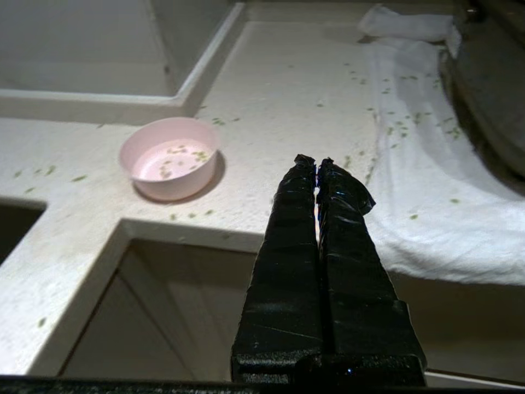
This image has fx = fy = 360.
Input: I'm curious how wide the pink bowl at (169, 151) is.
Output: About 118 millimeters
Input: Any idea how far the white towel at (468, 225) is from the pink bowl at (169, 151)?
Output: About 370 millimeters
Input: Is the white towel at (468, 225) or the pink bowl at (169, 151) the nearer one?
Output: The white towel
